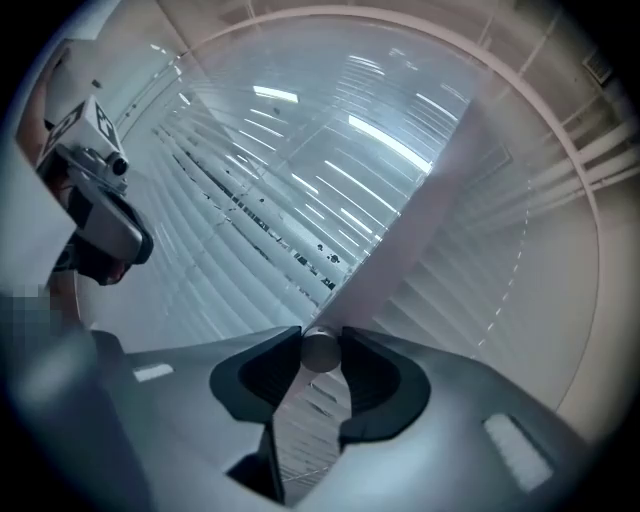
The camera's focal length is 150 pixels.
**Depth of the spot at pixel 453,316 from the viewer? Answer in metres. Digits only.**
0.123

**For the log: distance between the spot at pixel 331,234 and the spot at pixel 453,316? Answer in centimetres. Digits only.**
15.8

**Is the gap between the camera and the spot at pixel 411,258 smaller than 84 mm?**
No.

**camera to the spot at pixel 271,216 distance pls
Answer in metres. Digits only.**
0.156

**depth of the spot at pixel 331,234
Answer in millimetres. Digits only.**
147

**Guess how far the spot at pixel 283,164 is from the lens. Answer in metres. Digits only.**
0.159

